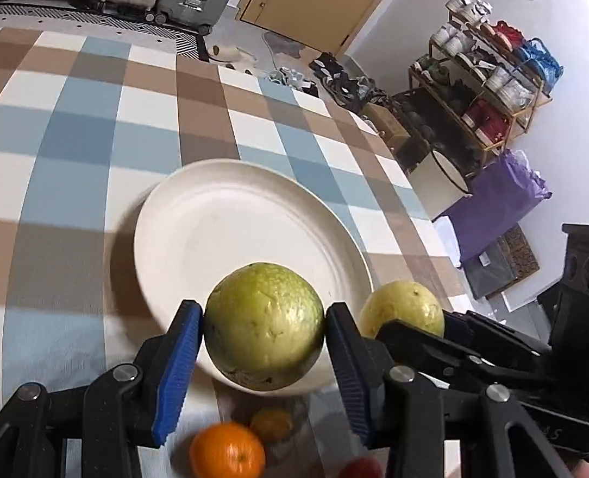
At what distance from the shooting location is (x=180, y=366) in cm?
8.8

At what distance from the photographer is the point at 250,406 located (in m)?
0.195

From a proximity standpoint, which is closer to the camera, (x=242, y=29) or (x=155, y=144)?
(x=155, y=144)

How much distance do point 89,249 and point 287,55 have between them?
2016 millimetres

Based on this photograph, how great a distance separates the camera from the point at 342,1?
6.277 feet

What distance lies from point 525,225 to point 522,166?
13.23 inches

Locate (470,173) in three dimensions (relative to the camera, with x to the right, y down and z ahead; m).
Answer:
(0.836, -0.294, 1.401)

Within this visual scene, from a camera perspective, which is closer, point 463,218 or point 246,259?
point 246,259

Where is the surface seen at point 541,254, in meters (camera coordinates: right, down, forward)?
(1.170, 0.088, 1.258)

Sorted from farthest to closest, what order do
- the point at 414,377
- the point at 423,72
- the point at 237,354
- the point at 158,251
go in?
the point at 423,72
the point at 158,251
the point at 237,354
the point at 414,377

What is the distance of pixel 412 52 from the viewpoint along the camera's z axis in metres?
1.856

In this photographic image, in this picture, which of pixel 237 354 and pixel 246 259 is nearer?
pixel 237 354

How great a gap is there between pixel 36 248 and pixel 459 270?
158.4 cm

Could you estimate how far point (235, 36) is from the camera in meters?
1.643

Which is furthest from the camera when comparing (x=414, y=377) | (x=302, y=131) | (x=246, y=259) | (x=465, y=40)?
(x=465, y=40)

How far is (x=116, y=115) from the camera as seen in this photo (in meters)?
0.268

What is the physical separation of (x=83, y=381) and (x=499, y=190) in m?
1.456

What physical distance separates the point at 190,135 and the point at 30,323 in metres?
0.233

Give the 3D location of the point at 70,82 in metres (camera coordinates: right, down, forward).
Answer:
(-0.226, -0.160, 0.257)

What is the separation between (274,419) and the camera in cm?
17.7

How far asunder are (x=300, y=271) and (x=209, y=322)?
6.81 inches

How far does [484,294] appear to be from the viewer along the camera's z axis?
4.505 feet

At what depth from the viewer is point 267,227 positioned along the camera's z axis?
0.287m
